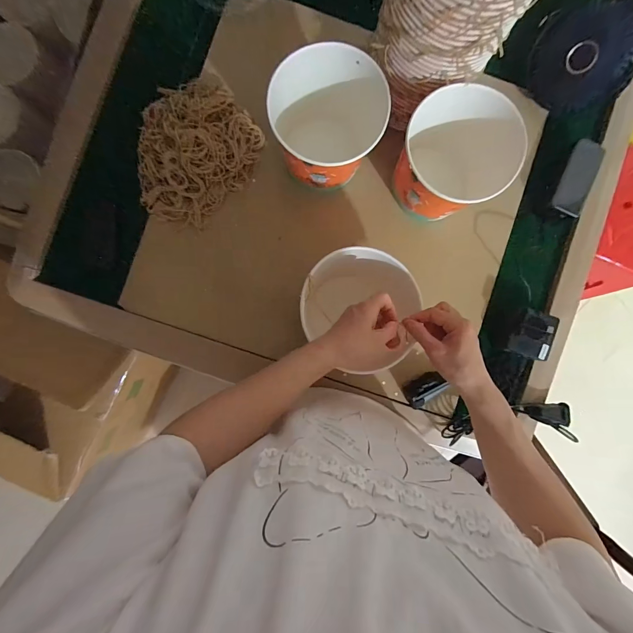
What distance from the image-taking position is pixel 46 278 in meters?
0.537

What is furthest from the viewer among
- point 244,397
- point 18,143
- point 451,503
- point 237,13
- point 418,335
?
point 18,143

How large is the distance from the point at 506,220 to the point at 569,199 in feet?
0.309

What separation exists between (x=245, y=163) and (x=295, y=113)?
0.134m

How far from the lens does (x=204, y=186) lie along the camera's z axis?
0.529 meters

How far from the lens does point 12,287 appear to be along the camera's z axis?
1.712ft

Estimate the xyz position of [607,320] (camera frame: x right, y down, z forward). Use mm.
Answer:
(1330, 18, 1512)

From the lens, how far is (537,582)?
0.213 m

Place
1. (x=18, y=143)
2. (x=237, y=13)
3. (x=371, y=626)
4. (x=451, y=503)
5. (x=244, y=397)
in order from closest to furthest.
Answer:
(x=371, y=626) < (x=451, y=503) < (x=244, y=397) < (x=237, y=13) < (x=18, y=143)

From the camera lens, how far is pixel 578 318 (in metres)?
1.628

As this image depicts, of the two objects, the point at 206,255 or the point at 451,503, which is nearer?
the point at 451,503

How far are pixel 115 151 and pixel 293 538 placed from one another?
0.632 metres

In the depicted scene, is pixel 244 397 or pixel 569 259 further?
pixel 569 259

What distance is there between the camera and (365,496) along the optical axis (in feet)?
0.777

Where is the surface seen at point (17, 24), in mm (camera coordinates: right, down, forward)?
(-738, -721, 818)

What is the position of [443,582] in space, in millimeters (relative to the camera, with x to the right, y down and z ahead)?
(76, 159, 198)

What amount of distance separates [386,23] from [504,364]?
1.805 feet

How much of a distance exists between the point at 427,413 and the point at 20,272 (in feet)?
2.287

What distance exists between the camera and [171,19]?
0.563 meters

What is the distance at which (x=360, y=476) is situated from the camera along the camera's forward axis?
0.253 meters

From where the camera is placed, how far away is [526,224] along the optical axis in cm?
58.3

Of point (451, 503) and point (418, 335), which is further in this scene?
point (418, 335)

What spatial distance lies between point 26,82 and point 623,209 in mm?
1506
